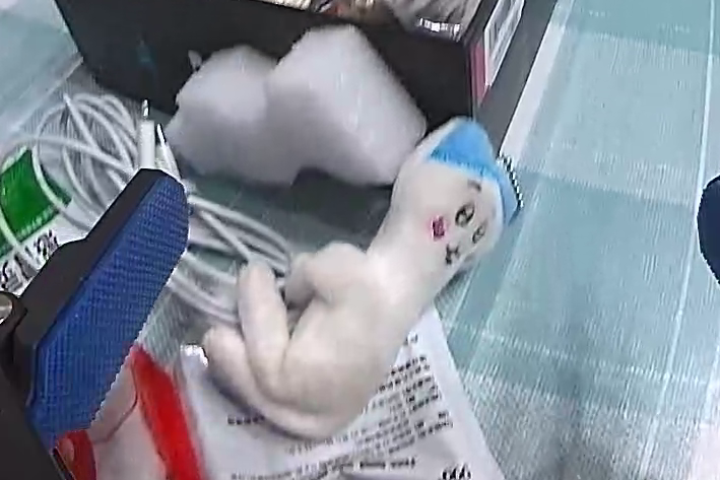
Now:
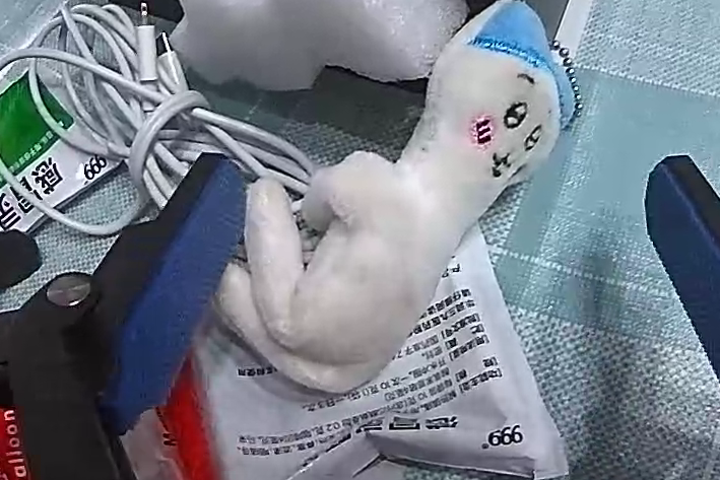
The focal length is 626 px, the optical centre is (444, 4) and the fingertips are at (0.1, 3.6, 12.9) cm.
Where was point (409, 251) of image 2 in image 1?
[377, 323]
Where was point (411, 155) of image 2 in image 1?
[379, 246]
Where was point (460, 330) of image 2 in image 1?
[418, 388]
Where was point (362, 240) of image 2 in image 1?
[338, 313]
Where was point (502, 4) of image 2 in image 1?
[455, 123]
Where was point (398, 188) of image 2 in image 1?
[368, 272]
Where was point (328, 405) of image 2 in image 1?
[307, 449]
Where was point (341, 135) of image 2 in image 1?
[317, 223]
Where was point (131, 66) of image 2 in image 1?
[131, 155]
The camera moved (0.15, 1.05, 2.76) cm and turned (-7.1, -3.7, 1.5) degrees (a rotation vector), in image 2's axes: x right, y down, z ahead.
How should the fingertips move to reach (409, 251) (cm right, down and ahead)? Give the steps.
Match in image 1: (377, 323)
Lens distortion: too large to triangulate
Depth ≈ 11.1 cm
Right of the camera ≈ -0.7 cm
Down from the camera ≈ 4.6 cm
Offset = (right, down, depth) − fingertips = (-0.7, 4.6, 11.1) − (0.1, 3.6, 12.9) = (-0.8, 1.0, -1.8) cm
Would the fingertips close on that exact spot? yes
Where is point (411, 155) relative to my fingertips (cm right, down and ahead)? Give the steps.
Match in image 1: (379, 246)
Lens distortion: too large to triangulate
Depth ≈ 11.9 cm
Right of the camera = (x − centre x) × depth ÷ focal length = (411 − 444) × 11.9 ÷ 626 = -0.6 cm
Down from the camera = (y − centre y) × depth ÷ focal length = (155 − 4) × 11.9 ÷ 626 = 2.9 cm
Offset = (right, down, depth) − fingertips = (-0.6, 2.9, 11.9) − (0.1, 3.6, 12.9) = (-0.7, -0.7, -1.0) cm
Would the fingertips close on that exact spot? yes
